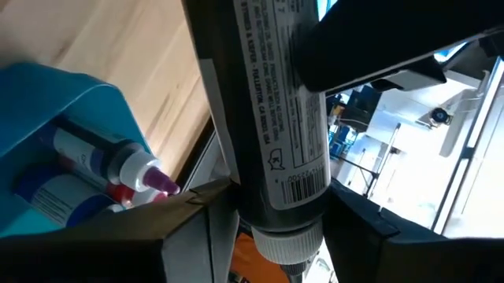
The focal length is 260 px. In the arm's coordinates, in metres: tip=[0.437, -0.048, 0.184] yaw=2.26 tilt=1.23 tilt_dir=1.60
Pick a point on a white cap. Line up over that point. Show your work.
White cap: at (287, 248)
Going straight down, the gripper lands at: (62, 95)
Gap right in the image: about -0.026 m, after correcting for the viewing angle (in raw pixels, the point is right of the landing spot)
Gap up in the image: about 0.007 m, after correcting for the viewing angle (in raw pixels, the point is below the landing spot)
Image right, in the arm's axes = (cos(yaw), sin(yaw)) = (cos(2.26), sin(2.26)) = (-0.636, 0.772)
Image up, in the arm's axes = (-sin(yaw), cos(yaw)) = (-0.772, -0.636)
Move = gap right * image right + gap up * image up = -0.026 * (-0.636, 0.772) + 0.007 * (-0.772, -0.636) = (0.011, -0.025) m
New position = tip + move = (0.437, -0.048) + (0.011, -0.025) = (0.448, -0.073) m
Length of the move = sqrt(0.011^2 + (-0.025)^2) = 0.027 m
Lined up already (within 0.02 m)? 0.027 >= 0.02, so no
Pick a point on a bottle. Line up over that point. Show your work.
Bottle: at (111, 156)
Going straight down, the gripper lands at: (62, 95)
Gap right in the image: about -0.007 m, after correcting for the viewing angle (in raw pixels, the point is right of the landing spot)
Gap up in the image: about -0.045 m
Image right, in the arm's axes = (cos(yaw), sin(yaw)) = (cos(2.26), sin(2.26)) = (-0.636, 0.772)
Image up, in the arm's axes = (-sin(yaw), cos(yaw)) = (-0.772, -0.636)
Move = gap right * image right + gap up * image up = -0.007 * (-0.636, 0.772) + (-0.045) * (-0.772, -0.636) = (0.039, 0.023) m
New position = tip + move = (0.437, -0.048) + (0.039, 0.023) = (0.476, -0.025) m
Length of the move = sqrt(0.039^2 + 0.023^2) = 0.045 m
Lined up already (within 0.02 m)? 0.045 >= 0.02, so no
